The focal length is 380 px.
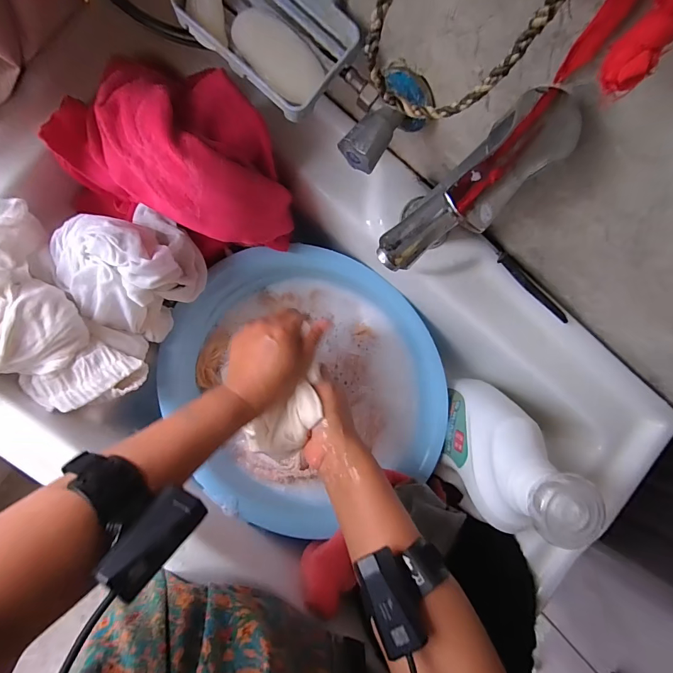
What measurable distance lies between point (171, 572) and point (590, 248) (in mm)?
524

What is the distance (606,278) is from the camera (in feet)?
1.18

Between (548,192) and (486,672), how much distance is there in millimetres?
383

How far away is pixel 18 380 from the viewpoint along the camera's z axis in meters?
0.40

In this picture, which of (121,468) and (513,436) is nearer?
(121,468)

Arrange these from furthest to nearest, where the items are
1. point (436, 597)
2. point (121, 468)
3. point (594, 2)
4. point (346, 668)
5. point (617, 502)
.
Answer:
point (617, 502), point (346, 668), point (436, 597), point (121, 468), point (594, 2)

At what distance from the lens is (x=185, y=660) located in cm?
29.8

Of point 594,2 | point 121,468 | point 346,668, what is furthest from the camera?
point 346,668

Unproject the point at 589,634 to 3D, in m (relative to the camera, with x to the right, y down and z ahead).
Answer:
(0.687, 0.809, 1.021)

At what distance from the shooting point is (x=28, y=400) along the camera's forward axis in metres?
0.40

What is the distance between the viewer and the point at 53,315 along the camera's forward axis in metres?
0.36

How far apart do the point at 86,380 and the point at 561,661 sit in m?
1.41

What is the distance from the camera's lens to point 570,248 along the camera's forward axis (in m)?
0.36

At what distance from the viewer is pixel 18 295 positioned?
1.150 ft

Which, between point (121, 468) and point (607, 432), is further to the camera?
point (607, 432)

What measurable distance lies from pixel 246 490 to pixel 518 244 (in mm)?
445

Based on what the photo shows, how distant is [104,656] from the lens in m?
0.32

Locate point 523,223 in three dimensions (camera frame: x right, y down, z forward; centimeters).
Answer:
(18.3, -11.1, 36.9)

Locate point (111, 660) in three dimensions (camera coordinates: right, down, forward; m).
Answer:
(-0.189, 0.272, 0.316)

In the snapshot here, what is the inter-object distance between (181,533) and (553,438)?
0.45m

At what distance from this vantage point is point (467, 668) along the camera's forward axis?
11.28 inches

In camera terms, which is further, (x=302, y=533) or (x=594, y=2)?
(x=302, y=533)

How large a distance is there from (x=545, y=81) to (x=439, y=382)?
359mm
